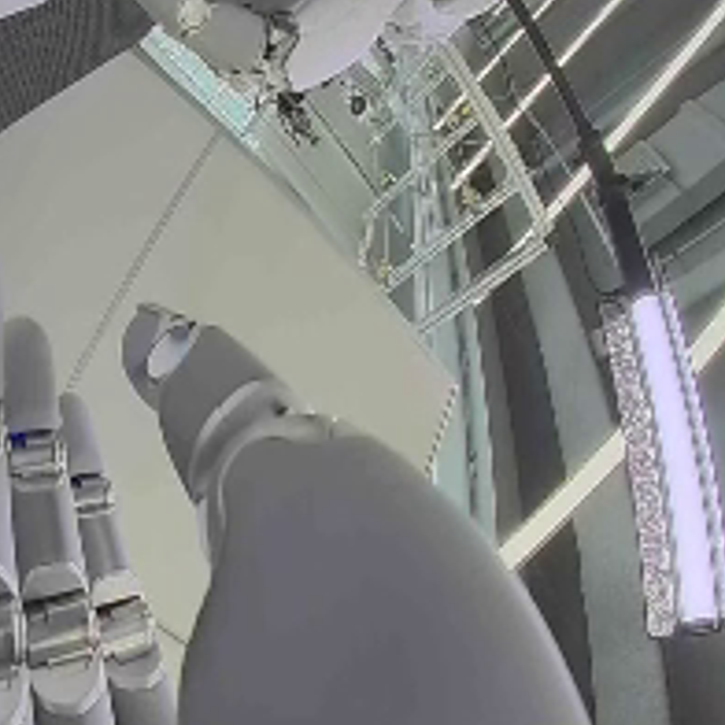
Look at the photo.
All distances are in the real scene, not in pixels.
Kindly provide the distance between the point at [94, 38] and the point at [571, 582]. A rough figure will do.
230 centimetres
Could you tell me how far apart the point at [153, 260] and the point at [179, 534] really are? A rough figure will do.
46 centimetres
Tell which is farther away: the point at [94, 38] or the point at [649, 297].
The point at [649, 297]
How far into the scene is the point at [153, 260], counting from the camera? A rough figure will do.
97 centimetres
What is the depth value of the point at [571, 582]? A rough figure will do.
211 centimetres
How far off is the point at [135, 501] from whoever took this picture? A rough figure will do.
90 centimetres
